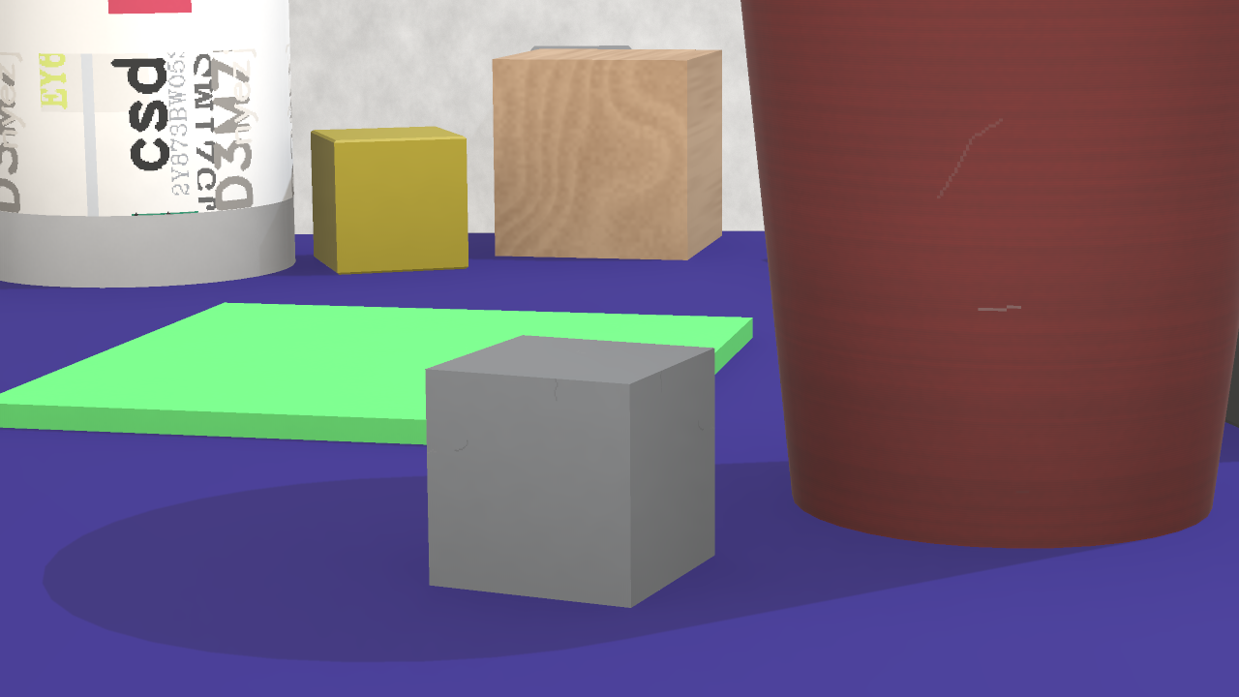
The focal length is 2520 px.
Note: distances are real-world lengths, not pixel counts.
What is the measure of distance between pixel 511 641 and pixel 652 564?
0.079ft

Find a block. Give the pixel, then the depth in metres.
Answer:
(389, 199), 0.543 metres

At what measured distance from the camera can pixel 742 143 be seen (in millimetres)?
3149

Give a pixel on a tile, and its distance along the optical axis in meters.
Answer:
(311,369), 0.408 meters

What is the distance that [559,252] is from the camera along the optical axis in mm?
568

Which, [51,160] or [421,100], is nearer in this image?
[51,160]

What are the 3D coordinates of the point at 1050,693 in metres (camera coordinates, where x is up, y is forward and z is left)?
(-0.034, 0.249, -0.042)

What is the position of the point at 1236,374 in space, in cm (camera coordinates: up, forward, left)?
(-0.4, 37.4, -9.1)

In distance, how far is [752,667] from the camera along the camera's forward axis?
0.258 metres

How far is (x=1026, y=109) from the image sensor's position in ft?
0.954

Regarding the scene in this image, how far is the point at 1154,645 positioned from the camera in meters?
0.265

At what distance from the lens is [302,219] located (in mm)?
3623

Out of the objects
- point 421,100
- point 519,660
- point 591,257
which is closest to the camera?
point 519,660

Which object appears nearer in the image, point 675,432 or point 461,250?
point 675,432

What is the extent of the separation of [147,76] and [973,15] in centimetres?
26.9

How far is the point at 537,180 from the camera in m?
0.566

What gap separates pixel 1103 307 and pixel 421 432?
0.112m

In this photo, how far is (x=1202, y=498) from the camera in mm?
317

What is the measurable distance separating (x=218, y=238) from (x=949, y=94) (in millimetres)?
269
